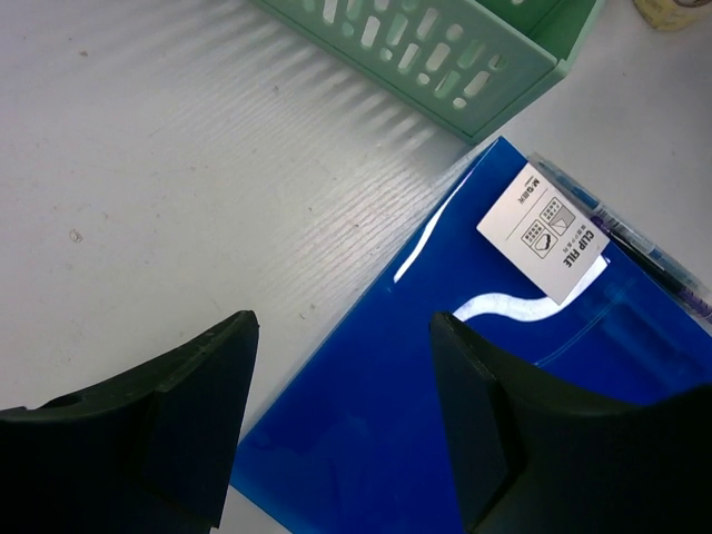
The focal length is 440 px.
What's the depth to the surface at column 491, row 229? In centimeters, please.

It's roughly 24.8 centimeters from the lens.

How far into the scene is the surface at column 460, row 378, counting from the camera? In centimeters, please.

That's 10.8 centimeters.

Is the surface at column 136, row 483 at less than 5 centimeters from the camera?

no

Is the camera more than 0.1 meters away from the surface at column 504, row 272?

yes

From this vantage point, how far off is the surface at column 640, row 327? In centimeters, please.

Around 26.7 centimeters.

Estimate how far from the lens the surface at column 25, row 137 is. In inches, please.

Depth: 8.6 inches.

